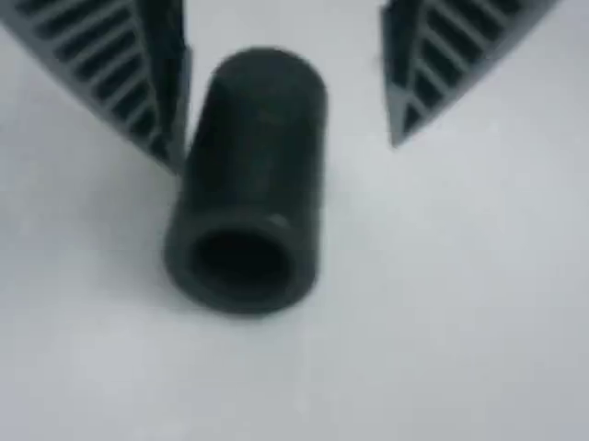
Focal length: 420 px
The range from the camera to the spot at <360, 326> is 0.16 metres.
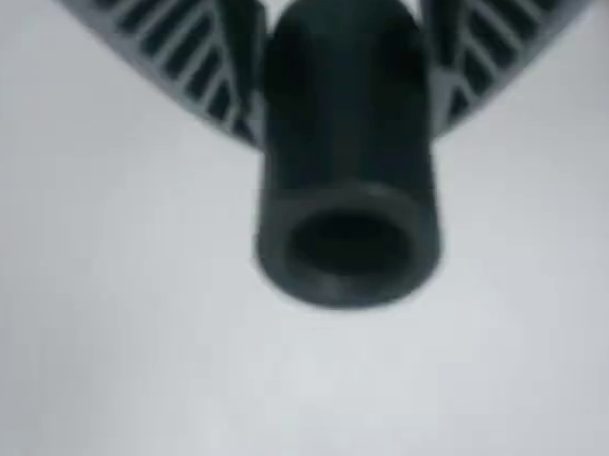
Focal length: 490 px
The range from the camera to the spot at <555, 297> is 0.27 metres.
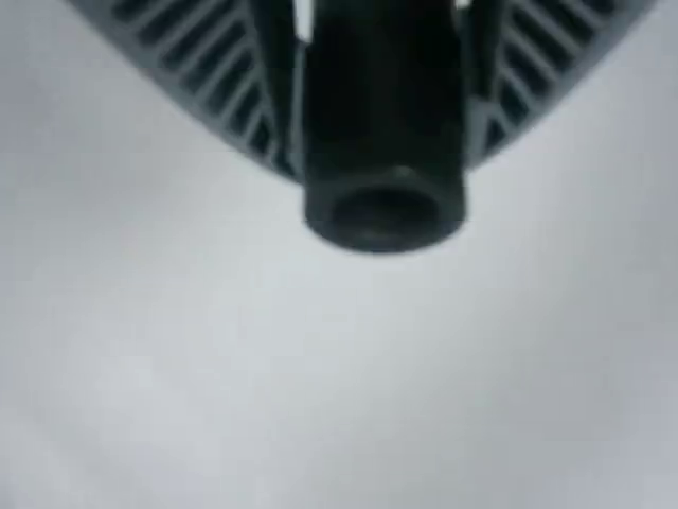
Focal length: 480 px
The range from the camera to the spot at <392, 456> is 0.23 metres.
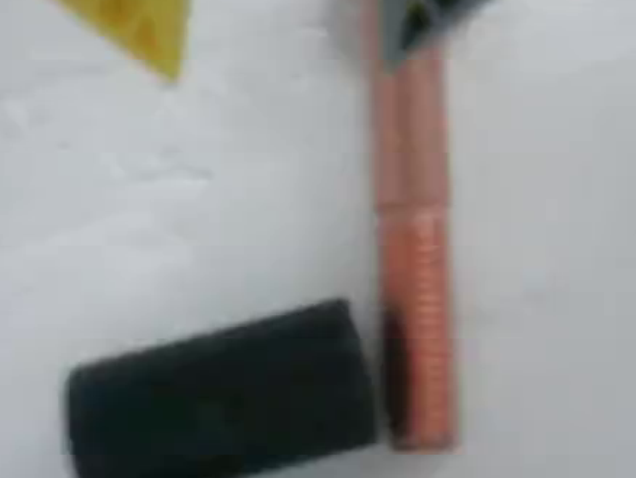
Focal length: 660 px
The range from the camera to the spot at <371, 342> is 0.18 metres.
